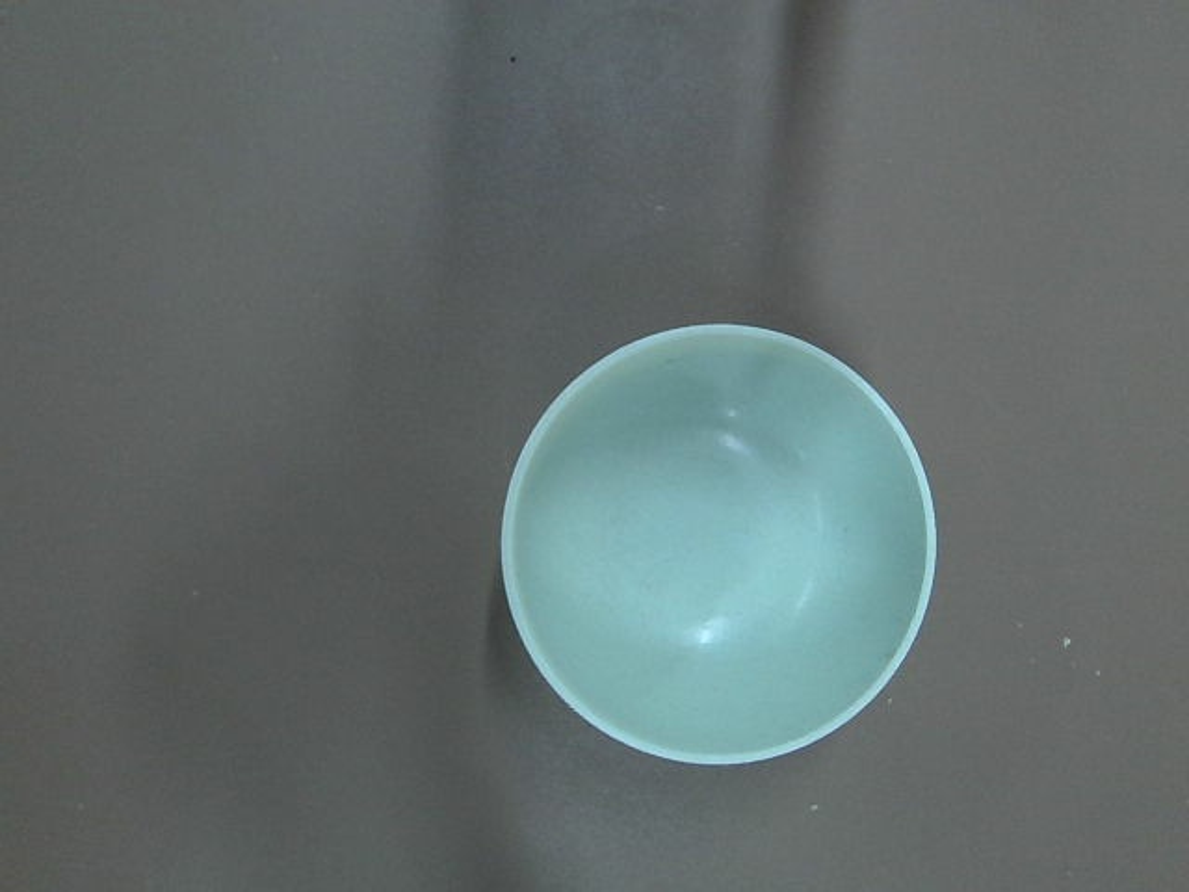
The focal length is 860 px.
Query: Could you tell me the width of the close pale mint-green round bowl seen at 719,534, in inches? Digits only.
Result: 5.3
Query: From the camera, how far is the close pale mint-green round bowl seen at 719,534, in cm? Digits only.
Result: 31.7
